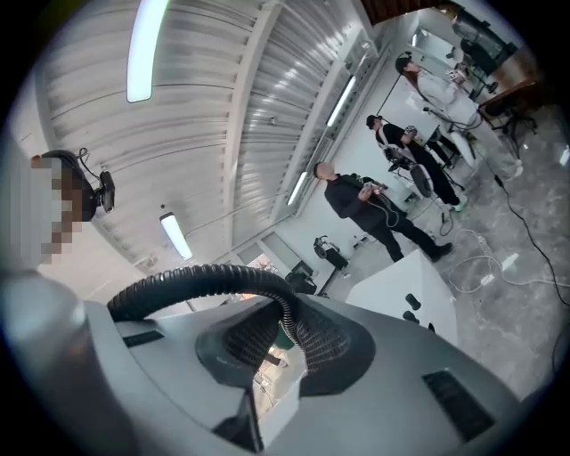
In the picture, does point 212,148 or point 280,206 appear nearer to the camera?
point 212,148

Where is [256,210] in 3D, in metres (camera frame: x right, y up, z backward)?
(-0.857, 0.514, -3.565)

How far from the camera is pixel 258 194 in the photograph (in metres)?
3.10

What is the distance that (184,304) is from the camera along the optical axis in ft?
8.12

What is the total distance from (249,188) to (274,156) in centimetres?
83.4

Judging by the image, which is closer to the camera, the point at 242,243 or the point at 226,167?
the point at 226,167

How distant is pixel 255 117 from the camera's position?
1.57 metres

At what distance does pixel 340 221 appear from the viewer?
4.48 metres

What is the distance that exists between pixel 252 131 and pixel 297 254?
12.235 ft

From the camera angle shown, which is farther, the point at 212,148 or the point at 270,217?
the point at 270,217

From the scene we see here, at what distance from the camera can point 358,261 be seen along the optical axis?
133.50 inches

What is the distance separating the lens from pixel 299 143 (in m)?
2.66

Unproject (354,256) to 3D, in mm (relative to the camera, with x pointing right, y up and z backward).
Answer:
(2103, -868, -3993)

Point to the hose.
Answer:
(205, 280)

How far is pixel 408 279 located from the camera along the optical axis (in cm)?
72.1

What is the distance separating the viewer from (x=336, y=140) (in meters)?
3.12

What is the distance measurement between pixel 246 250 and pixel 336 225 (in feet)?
10.43

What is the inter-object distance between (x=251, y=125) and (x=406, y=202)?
3888 mm
